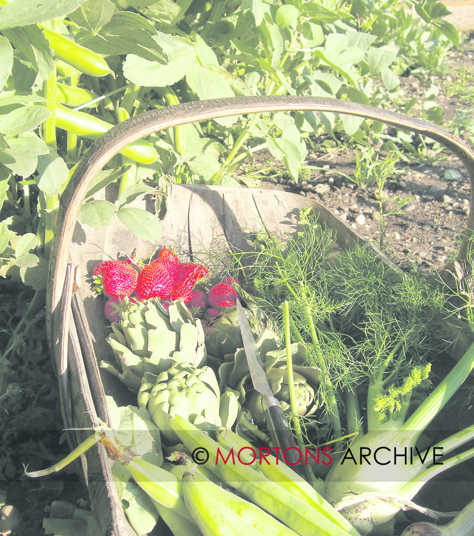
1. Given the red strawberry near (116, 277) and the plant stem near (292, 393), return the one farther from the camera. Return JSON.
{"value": "red strawberry"}
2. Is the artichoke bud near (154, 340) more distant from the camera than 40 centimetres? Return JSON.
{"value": true}
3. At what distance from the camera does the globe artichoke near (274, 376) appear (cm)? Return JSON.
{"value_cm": 64.0}
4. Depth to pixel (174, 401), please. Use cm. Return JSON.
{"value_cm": 59.3}
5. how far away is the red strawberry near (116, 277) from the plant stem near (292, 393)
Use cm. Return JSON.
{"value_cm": 21.6}
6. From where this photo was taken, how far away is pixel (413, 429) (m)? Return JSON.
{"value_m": 0.621}
